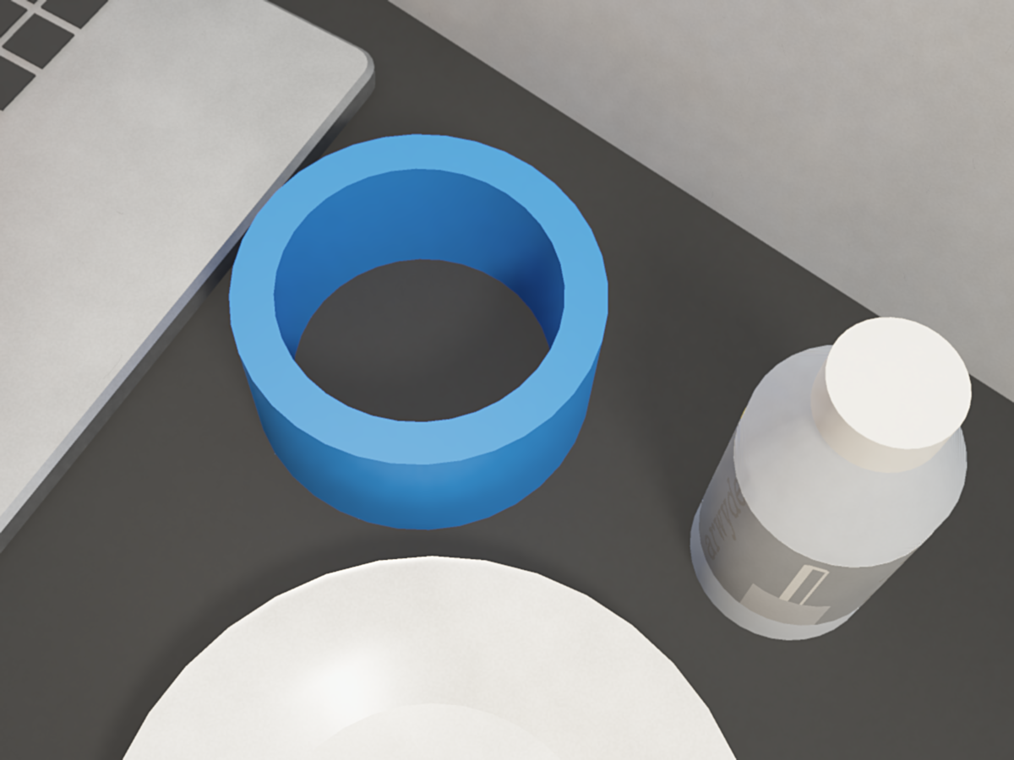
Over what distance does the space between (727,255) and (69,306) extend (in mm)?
197

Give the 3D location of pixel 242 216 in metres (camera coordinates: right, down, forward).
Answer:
(-0.079, -0.049, 0.400)

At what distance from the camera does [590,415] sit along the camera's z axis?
390mm

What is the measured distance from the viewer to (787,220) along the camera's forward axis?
40.2 cm

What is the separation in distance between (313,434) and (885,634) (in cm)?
16.4

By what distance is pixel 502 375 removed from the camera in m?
0.394

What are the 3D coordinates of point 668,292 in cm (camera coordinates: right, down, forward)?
(4.9, -2.7, 40.8)

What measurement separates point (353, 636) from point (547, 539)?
0.202 ft

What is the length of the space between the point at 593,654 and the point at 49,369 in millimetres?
171

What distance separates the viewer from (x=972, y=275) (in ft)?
1.203

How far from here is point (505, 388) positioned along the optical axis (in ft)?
1.287

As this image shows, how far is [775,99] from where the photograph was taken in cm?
36.5

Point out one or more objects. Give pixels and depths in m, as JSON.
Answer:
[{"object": "bottle", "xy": [833, 479], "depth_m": 0.287}]

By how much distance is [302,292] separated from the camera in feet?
1.256

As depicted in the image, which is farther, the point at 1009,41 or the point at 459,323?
the point at 459,323

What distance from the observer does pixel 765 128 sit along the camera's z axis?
0.377 metres

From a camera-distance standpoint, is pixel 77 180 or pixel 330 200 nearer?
pixel 330 200

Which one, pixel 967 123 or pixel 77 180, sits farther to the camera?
pixel 77 180
